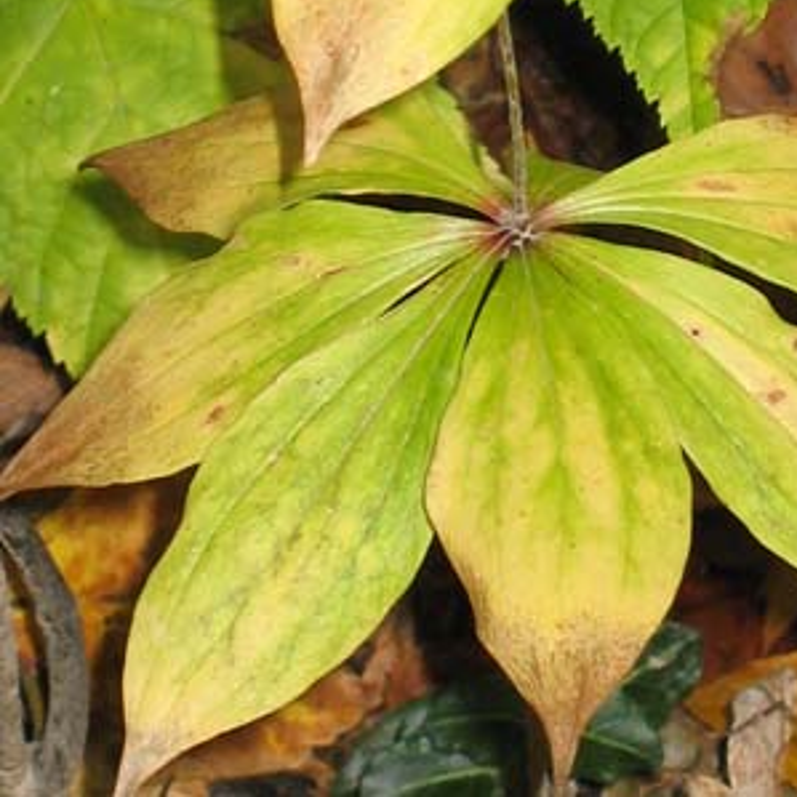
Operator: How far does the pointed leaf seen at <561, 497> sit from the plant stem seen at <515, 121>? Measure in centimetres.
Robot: The distance is about 5.2 cm.
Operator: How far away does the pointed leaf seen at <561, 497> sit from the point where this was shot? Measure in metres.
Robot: I'd say 0.393 m.
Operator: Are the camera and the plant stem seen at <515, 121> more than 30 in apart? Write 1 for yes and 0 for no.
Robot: 0
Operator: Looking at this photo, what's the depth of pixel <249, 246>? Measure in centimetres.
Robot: Depth: 42.2 cm.
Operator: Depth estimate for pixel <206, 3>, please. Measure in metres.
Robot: The camera is 0.529 m from pixel <206, 3>.
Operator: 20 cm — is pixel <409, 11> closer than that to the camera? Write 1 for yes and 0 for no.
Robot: 0
